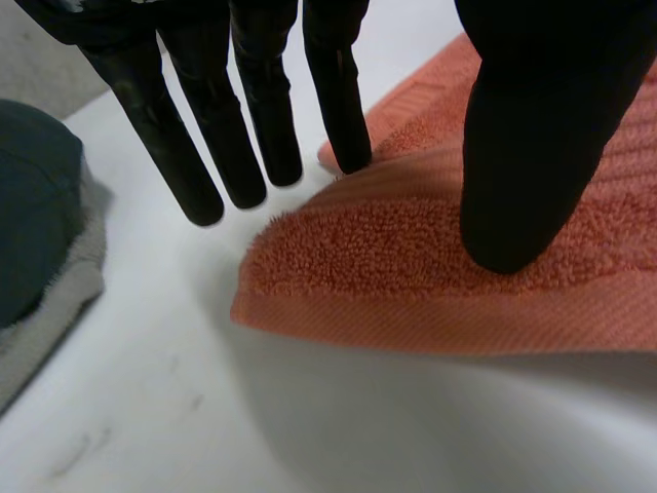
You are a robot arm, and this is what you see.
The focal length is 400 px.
The spot at pixel (126,207) farther than the spot at pixel (54,390) by?
approx. 3.6 inches
Which is farther away in this picture, the spot at pixel (225,411) or the spot at pixel (98,193)?
the spot at pixel (98,193)
So how far away from us is the spot at pixel (387,441) in this picture?
approx. 4.6 inches
Which one is closer up, the spot at pixel (362,470) or the spot at pixel (218,282)?
the spot at pixel (362,470)
